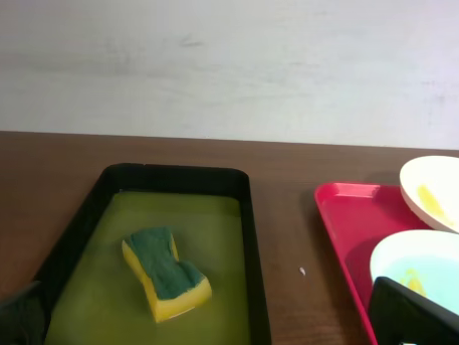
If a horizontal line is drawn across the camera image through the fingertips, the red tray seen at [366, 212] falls above it.
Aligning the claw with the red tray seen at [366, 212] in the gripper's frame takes 0.204 m right and 0.154 m down.
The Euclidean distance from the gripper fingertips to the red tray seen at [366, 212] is 0.394 m.
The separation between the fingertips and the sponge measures 0.198 m.
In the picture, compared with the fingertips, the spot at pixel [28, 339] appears lower.
